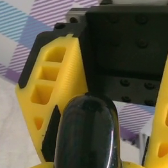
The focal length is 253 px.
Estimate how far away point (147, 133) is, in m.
0.779
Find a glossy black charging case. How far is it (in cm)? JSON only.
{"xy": [87, 166], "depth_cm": 6.8}
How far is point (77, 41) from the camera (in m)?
0.132
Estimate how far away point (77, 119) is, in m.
0.074
